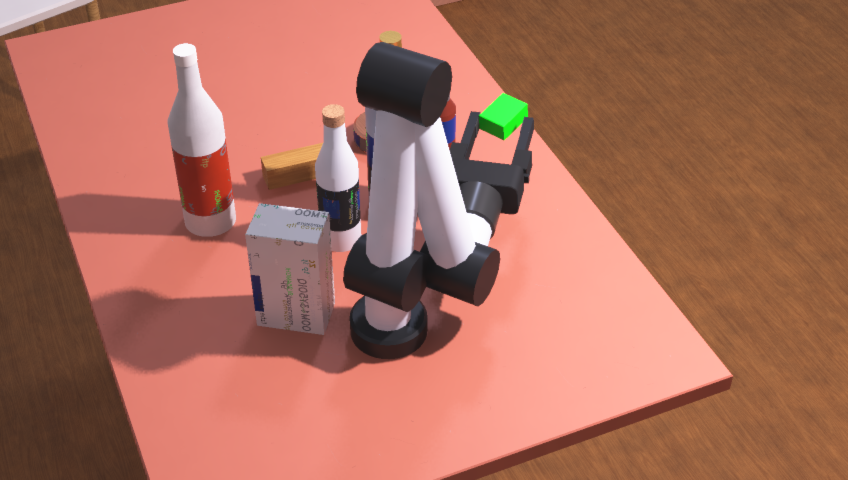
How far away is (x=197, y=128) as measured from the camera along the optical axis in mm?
1713

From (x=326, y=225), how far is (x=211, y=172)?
237mm

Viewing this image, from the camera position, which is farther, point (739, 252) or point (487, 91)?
point (739, 252)

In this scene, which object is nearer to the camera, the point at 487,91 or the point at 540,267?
the point at 540,267

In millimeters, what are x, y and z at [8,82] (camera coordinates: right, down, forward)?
(-1107, -420, 3350)

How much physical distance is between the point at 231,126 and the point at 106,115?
21.0 centimetres

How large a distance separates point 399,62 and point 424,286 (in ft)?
1.082

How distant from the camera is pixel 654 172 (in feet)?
10.089

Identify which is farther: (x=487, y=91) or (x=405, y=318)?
(x=487, y=91)

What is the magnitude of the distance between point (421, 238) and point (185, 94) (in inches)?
15.72

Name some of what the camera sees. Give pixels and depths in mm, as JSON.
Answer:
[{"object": "bottle", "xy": [338, 181], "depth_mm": 1728}]

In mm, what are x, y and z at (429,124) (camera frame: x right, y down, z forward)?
(6, -135, 1473)

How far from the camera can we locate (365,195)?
1910 millimetres

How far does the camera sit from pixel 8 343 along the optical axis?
265.8 cm

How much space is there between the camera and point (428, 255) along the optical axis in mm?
1625

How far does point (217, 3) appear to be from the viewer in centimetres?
230.7

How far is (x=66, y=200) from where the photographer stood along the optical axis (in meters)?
1.901

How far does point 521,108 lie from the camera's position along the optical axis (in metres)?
1.823
